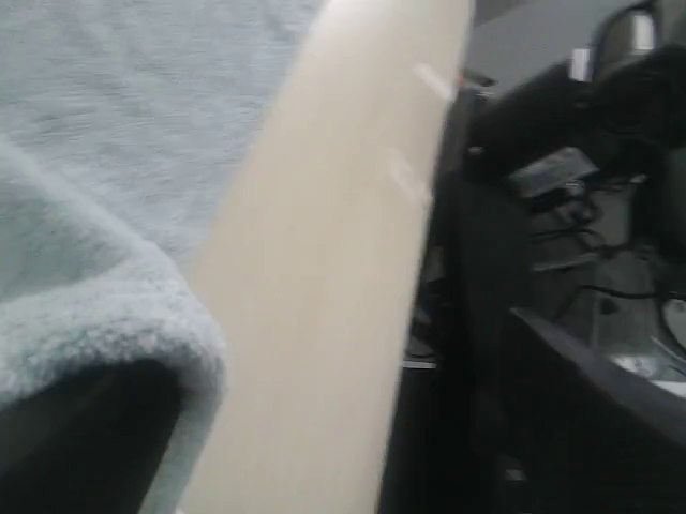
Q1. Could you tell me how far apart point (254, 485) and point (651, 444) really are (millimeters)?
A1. About 233 millimeters

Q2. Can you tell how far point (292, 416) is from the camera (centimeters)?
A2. About 28.7 centimeters

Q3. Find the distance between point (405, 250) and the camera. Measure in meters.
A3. About 0.393 meters

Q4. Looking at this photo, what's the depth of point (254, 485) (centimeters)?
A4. About 26.1 centimeters

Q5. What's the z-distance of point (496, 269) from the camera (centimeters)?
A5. About 44.1 centimeters

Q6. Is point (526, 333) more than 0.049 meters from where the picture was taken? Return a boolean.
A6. True

